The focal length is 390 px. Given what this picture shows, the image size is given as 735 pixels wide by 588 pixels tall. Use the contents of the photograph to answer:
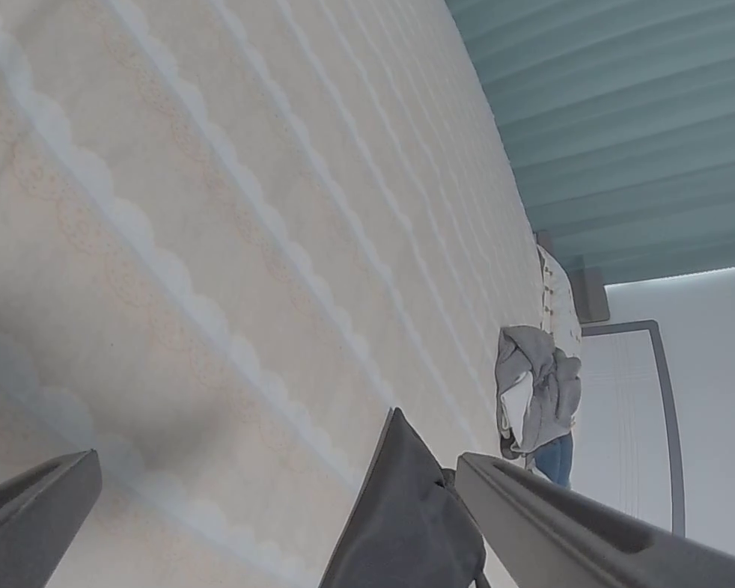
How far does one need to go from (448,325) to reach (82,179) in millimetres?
410

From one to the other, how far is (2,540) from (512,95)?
1.74 meters

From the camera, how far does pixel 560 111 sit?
1.42 metres

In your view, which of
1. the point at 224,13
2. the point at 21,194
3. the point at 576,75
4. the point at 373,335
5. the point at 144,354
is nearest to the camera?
the point at 21,194

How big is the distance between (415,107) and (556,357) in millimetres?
528

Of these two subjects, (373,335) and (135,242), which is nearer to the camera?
(135,242)

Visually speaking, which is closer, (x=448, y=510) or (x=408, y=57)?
(x=448, y=510)

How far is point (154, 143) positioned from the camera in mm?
156

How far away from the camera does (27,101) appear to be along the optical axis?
0.337 feet

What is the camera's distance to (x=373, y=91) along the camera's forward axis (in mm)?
376

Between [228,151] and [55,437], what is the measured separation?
0.17 metres

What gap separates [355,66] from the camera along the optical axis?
0.35m

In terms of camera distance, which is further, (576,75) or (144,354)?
(576,75)

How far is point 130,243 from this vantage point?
0.467 ft

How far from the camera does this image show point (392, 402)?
32.6cm

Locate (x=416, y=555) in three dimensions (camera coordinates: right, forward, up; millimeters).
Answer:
(52, 311, -228)

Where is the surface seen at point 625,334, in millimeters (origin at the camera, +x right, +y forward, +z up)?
(1092, 1539, -175)

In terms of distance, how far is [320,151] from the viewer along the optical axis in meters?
0.28

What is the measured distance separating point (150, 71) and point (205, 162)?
56 mm

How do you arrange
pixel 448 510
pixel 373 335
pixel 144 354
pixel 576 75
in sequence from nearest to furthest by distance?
pixel 144 354
pixel 373 335
pixel 448 510
pixel 576 75

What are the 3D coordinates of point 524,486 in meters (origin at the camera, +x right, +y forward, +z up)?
(0.035, 0.078, -0.040)

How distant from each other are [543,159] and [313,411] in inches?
66.45

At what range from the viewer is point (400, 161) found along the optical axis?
404mm
